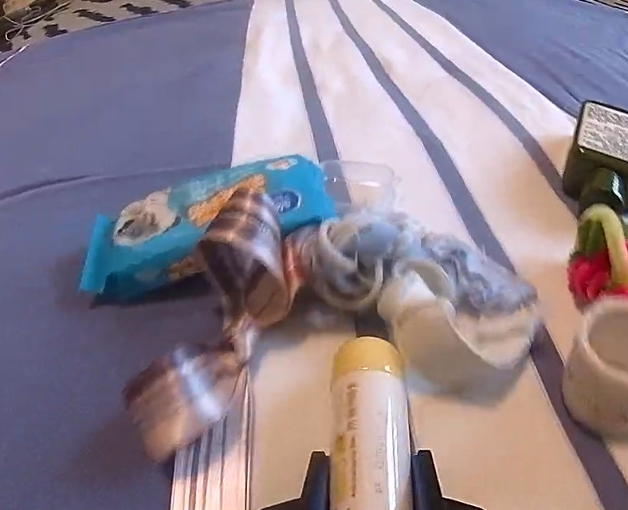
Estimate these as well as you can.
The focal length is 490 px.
> The white cup seen at (623,366) or the plaid ribbon seen at (229,310), farther from camera? Reply in plain English.
That would be the plaid ribbon.
> Report the depth value at the blue-white cloth seen at (484,287). (Unit: m) Reply in plain English.
0.144 m, roughly.
> From the blue-white cloth seen at (484,287), how far is the white cup seen at (623,366), in m? Reply in plain English.
My estimate is 0.049 m.
> How much deeper does the yellow cap seen at (368,357) sit in the image than the surface at (341,509), in m? Reply in plain English.
About 0.029 m further away.
> which is deeper the surface at (543,509) or the surface at (344,67)
Reply in plain English.
The surface at (344,67), I'd say.
> What's the straight distance from the yellow cap seen at (368,357) over to the plaid ribbon seen at (229,310), in m? Reply in plain English.
Roughly 0.046 m.
> Judge whether the surface at (389,407) lies more than 0.2 m away from the camera.
Nope.
> So how far is the surface at (344,67) from the surface at (594,351), in m? Reply in plain English.
My estimate is 0.284 m.
